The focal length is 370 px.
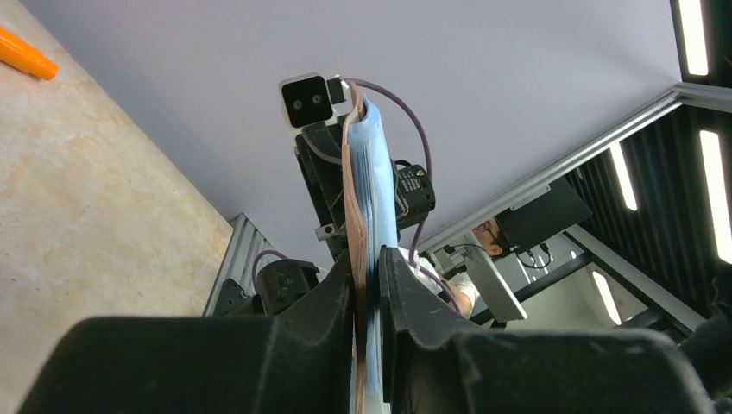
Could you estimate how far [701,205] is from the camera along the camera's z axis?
2.74 m

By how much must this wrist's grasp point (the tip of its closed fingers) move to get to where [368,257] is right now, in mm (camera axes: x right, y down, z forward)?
(-1, -3, -27)

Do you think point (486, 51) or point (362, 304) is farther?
point (486, 51)

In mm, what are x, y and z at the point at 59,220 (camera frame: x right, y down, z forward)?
(-320, 14, 377)

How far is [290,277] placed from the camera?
469 mm

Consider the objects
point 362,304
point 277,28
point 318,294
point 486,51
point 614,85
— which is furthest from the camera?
point 614,85

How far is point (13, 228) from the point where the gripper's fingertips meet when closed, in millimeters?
370

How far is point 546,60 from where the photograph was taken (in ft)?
2.35

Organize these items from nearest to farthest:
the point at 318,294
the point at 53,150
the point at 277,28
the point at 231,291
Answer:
the point at 318,294 < the point at 53,150 < the point at 231,291 < the point at 277,28

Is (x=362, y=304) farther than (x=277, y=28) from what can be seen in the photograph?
No

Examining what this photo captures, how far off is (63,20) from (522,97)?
79.6cm

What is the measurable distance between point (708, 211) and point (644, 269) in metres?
1.54

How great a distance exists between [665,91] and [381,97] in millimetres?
618

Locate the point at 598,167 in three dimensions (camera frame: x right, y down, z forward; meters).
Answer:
(2.315, -0.402, 3.785)

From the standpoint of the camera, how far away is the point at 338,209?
290 mm

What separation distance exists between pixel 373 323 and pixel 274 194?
0.67 meters

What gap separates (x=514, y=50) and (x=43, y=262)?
0.76m

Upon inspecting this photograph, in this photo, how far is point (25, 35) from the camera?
48.6 centimetres

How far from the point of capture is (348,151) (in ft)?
0.43

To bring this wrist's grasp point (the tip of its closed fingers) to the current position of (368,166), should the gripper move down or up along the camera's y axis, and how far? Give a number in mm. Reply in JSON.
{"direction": "up", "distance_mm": 33}

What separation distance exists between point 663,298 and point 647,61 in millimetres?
4105

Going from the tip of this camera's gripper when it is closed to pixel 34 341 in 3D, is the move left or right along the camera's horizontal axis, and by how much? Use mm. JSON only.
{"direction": "left", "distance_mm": 29}

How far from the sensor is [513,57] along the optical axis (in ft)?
2.30

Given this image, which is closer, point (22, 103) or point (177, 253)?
point (22, 103)

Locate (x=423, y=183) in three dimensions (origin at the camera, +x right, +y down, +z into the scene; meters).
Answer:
(0.054, -0.025, 0.396)

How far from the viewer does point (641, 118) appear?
791 millimetres

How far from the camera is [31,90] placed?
44.2 centimetres
